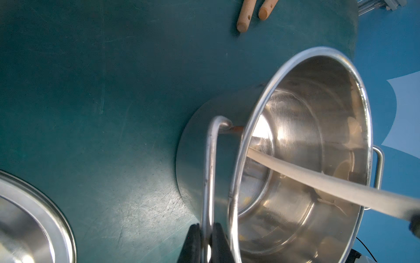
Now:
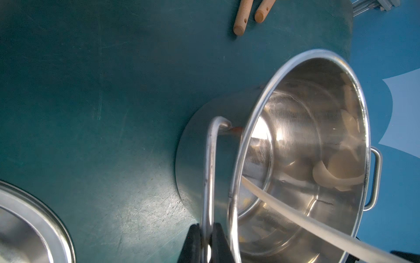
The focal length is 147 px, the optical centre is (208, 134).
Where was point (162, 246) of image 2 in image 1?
[162, 241]
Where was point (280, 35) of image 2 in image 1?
[283, 33]
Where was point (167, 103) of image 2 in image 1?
[169, 99]
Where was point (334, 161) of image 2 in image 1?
[335, 160]
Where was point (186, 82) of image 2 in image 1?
[188, 78]
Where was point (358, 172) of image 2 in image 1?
[360, 171]
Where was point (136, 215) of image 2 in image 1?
[136, 210]
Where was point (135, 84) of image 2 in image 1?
[137, 79]
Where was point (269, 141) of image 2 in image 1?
[270, 139]
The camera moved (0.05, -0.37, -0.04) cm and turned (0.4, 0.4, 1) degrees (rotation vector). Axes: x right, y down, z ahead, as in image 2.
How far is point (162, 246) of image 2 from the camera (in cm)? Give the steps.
In image 1: (162, 241)
Lens distortion: small, but non-square pixels can throw off triangulation
Estimated depth ≈ 25.2 cm
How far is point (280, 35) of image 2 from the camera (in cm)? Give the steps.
In image 1: (283, 33)
Lens distortion: small, but non-square pixels can throw off triangulation
Estimated depth ≈ 35.0 cm
